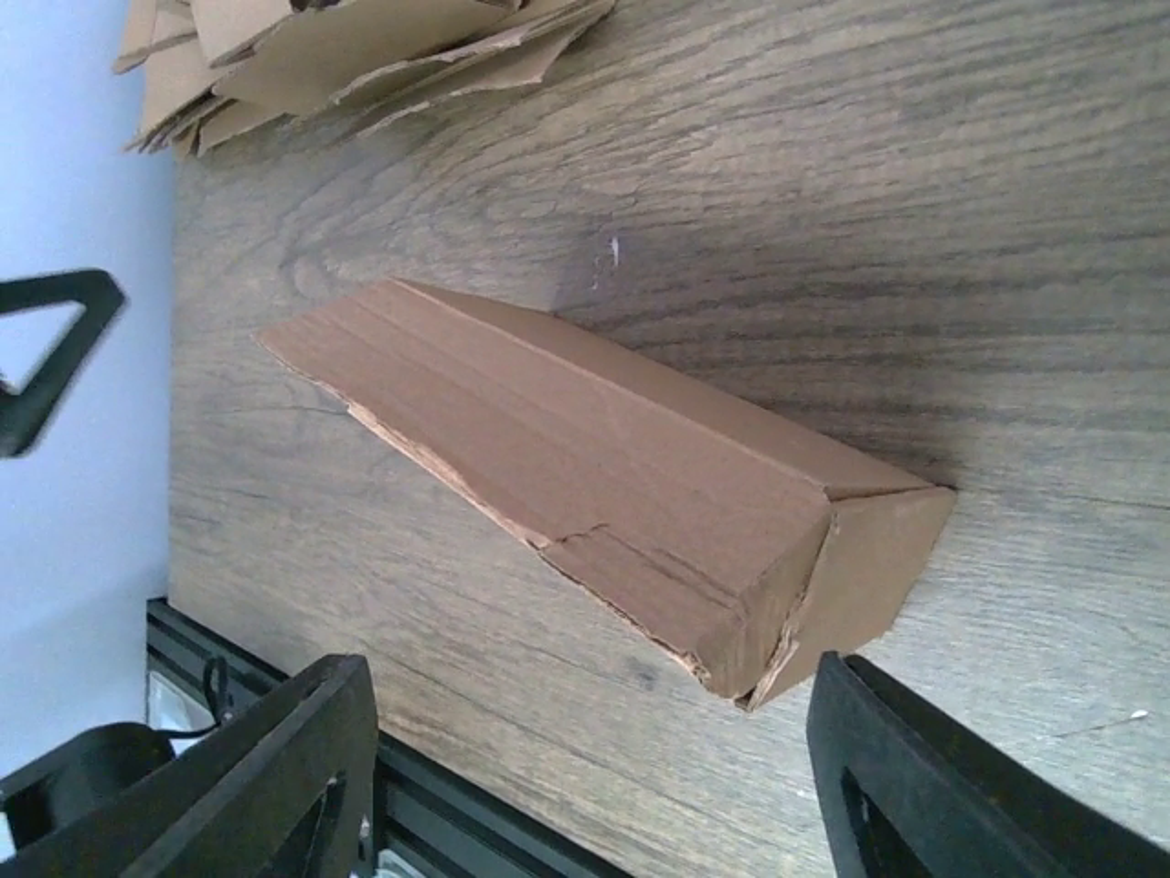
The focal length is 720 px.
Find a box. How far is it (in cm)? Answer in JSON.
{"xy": [757, 547], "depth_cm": 14.1}
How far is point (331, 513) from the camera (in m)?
0.451
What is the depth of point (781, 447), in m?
0.186
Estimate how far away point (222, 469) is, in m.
0.562
